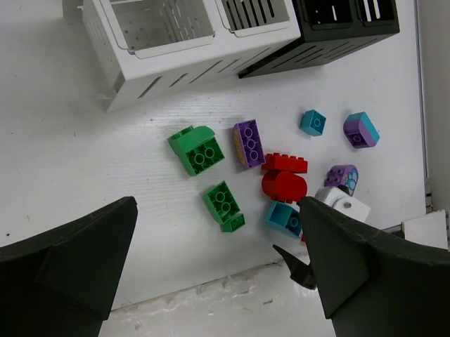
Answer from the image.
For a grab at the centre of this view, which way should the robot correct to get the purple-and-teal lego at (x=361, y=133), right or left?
right
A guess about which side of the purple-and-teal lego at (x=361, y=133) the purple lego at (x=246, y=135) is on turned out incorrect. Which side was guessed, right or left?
right
